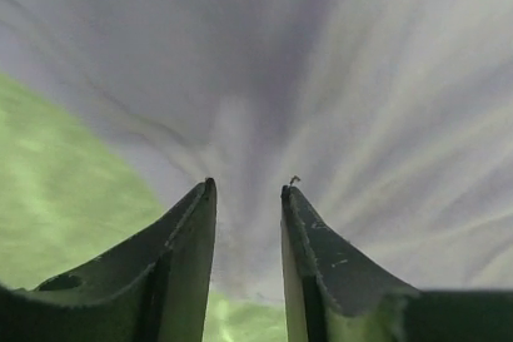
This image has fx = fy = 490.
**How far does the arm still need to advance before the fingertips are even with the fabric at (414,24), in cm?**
5

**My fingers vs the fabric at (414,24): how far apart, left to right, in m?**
0.05 right

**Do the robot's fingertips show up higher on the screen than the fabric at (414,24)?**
no

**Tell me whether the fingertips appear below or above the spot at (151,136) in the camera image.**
below

